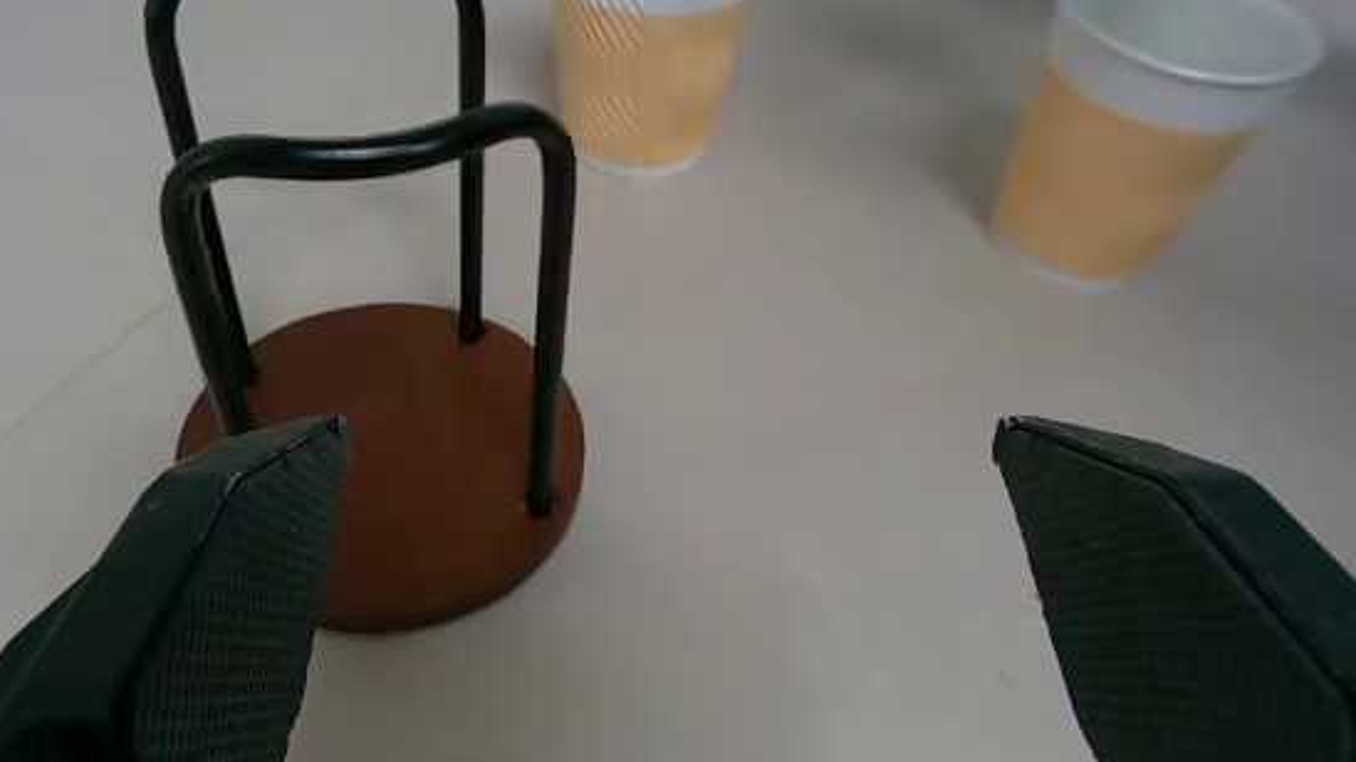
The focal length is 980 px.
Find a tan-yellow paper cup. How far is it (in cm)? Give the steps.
Location: (1184, 95)
Opposite edges: (1050, 44), (1217, 184)
Span in pixels = √((1217 − 1050)² + (184 − 44)²) = 218 px
Physical span ≈ 6.6 cm
Depth = focal length × physical span / span in pixels = 980 × 6.6 / 218 = 29.7 cm
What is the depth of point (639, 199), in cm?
35.1
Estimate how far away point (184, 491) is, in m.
0.08
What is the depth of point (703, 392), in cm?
28.5
